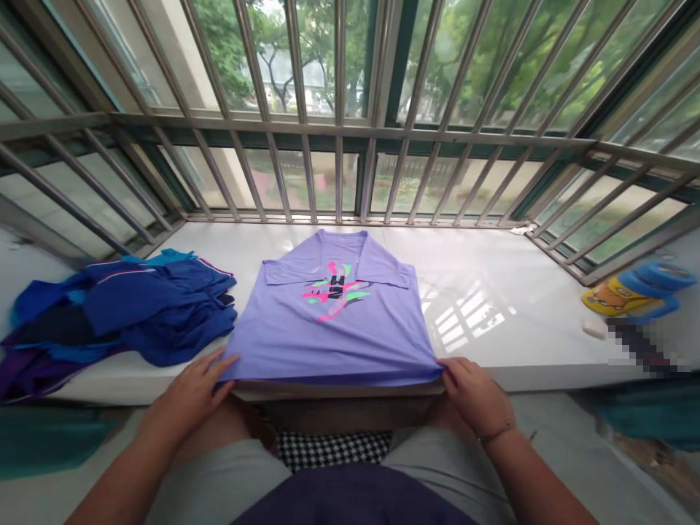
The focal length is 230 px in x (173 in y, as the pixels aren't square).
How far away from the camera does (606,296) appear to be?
59.9cm

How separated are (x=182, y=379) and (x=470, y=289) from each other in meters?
1.45

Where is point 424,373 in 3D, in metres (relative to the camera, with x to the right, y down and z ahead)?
(0.159, 0.308, 0.484)

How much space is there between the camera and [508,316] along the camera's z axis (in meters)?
1.13

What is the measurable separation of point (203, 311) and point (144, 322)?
0.10 meters

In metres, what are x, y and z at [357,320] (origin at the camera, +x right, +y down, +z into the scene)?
(0.020, 0.193, 0.579)

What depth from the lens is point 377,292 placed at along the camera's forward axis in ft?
2.17

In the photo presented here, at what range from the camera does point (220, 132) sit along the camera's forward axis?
664 mm

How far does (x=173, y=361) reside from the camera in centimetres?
50.2

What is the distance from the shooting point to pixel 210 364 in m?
0.47

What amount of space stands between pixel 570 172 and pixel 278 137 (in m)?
1.03

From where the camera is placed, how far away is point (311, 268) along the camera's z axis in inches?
28.60

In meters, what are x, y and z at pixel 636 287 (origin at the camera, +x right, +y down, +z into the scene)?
(0.725, 0.083, 0.539)

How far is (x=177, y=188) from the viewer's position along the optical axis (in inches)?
34.19

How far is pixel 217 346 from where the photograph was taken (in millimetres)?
512

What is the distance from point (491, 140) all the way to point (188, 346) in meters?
1.07
